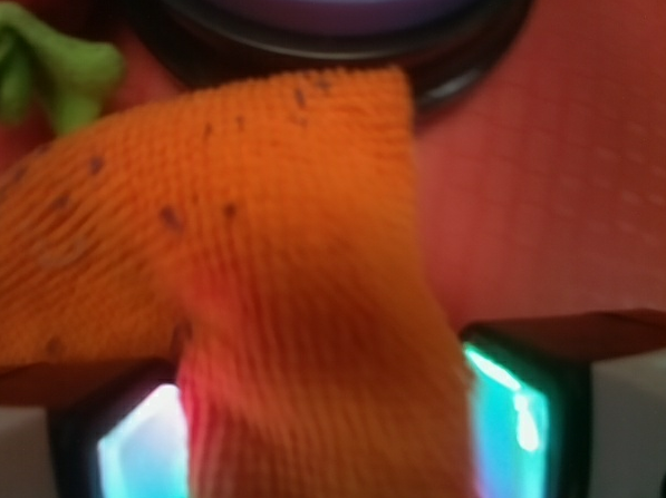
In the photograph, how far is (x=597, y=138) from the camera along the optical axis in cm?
7.6

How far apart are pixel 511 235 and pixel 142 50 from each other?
0.272ft

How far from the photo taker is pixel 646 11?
77mm

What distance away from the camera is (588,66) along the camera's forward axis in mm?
76

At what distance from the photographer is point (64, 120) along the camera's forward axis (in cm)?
6.2

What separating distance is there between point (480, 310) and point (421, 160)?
0.032 meters

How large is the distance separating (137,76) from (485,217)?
0.075 m

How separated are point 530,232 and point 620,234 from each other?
22mm

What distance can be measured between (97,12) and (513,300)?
103 millimetres

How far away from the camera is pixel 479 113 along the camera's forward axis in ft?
0.243

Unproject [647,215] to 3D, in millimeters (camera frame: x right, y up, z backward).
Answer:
(69, 7, -77)

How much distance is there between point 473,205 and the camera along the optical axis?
7.4cm

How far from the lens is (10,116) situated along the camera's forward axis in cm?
5.5

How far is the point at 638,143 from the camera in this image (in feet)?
0.253

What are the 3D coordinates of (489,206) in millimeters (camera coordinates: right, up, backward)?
(31, 9, -74)

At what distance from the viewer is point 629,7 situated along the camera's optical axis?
0.077 meters

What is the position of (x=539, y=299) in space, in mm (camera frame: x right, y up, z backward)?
(42, -10, -75)
